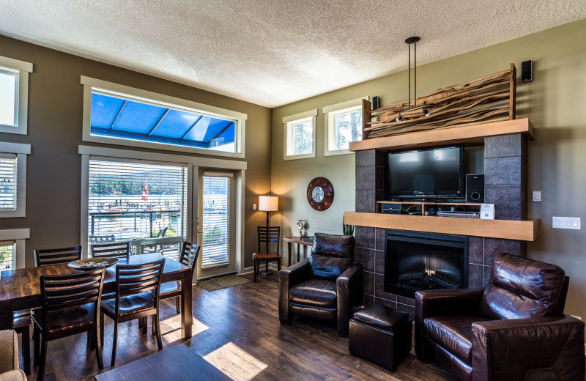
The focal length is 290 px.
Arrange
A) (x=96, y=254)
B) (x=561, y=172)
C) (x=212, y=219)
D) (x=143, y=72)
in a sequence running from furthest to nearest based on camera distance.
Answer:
1. (x=212, y=219)
2. (x=143, y=72)
3. (x=96, y=254)
4. (x=561, y=172)

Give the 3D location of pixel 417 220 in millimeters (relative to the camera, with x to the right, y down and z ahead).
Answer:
(1489, 354, 3516)

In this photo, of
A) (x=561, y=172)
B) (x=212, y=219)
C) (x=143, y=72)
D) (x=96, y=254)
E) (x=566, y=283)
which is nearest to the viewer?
(x=566, y=283)

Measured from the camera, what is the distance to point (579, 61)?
297cm

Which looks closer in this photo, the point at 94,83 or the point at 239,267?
the point at 94,83

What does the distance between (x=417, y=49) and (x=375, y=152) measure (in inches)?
52.2

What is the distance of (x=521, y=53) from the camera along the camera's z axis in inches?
130

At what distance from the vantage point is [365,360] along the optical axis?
2.75 meters

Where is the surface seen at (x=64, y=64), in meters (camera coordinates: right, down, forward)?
(-2.89, -1.60, 3.74)

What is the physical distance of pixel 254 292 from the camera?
15.1ft

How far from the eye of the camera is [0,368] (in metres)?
1.71

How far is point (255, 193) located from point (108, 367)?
3.75 meters

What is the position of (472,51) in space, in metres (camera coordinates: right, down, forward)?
(2.21, -1.71, 3.62)

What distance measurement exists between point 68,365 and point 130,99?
3427 millimetres

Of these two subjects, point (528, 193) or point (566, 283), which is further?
point (528, 193)

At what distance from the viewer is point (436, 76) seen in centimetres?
392

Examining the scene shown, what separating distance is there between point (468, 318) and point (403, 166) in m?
1.99

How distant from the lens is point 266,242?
19.1ft

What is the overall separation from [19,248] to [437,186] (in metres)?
5.06

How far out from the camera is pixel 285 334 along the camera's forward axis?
3244 mm

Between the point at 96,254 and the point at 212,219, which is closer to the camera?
the point at 96,254

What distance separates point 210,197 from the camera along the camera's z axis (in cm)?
541

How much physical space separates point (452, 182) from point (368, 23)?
204 centimetres
